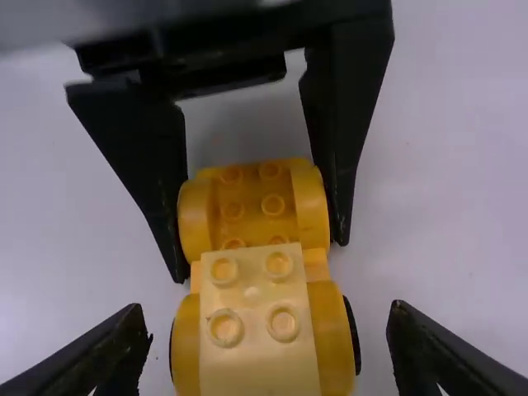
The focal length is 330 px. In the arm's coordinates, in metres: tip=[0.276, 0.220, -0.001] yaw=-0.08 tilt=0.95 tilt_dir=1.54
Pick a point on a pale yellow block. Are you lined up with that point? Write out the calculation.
Pale yellow block: at (261, 355)
Where the gripper would land if it went straight down: (267, 320)
Gap right in the image ≈ -0.002 m
Gap up in the image ≈ -0.009 m
Image right, in the arm's axes = (cos(yaw), sin(yaw)) = (cos(-0.08), sin(-0.08)) = (0.997, -0.080)
Image up, in the arm's axes = (-sin(yaw), cos(yaw)) = (0.080, 0.997)
Move = gap right × image right + gap up × image up = -0.002 × (0.997, -0.080) + (-0.009) × (0.080, 0.997) = (-0.003, -0.009) m
Goal = tip + move = (0.276, 0.220) + (-0.003, -0.009) = (0.273, 0.211) m
Length of the move = √((-0.003)² + (-0.009)²) = 0.009 m
Lined up (within 0.02 m)? 0.009 < 0.02, so yes
